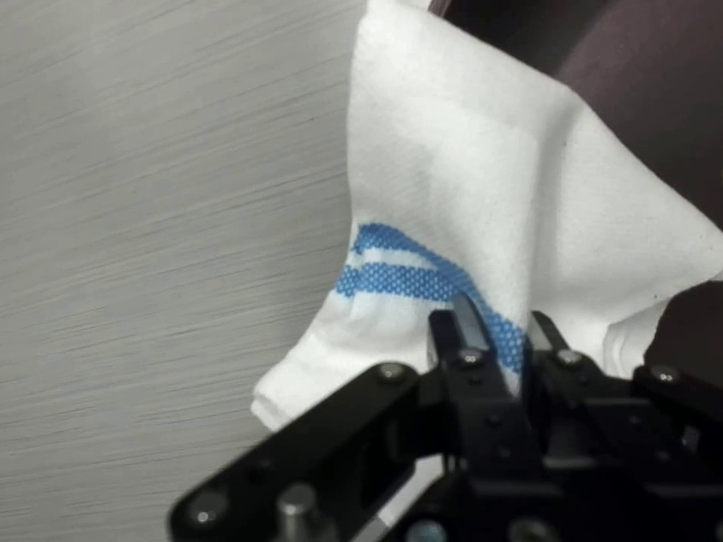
### Does the pan @ (714, 362) appear deeper in the image than the towel @ (458, 165)? (yes/no)
Yes

### In three-dimensional space, how far apart are the spot at pixel (361, 448) and the pan @ (714, 362)? Reply in plain English.
17.5 centimetres

### Looking at this photo, what's the depth of the spot at pixel (517, 268)? Reply in plain English.
It's roughly 14.8 centimetres from the lens.

